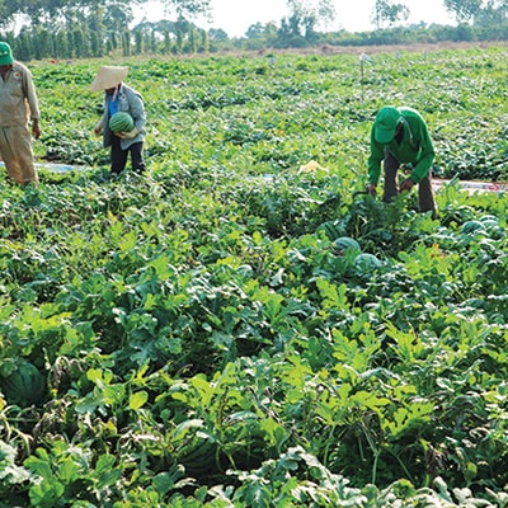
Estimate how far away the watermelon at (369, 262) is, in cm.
553.5
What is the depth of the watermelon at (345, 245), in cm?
623.0
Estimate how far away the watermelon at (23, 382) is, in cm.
403.9
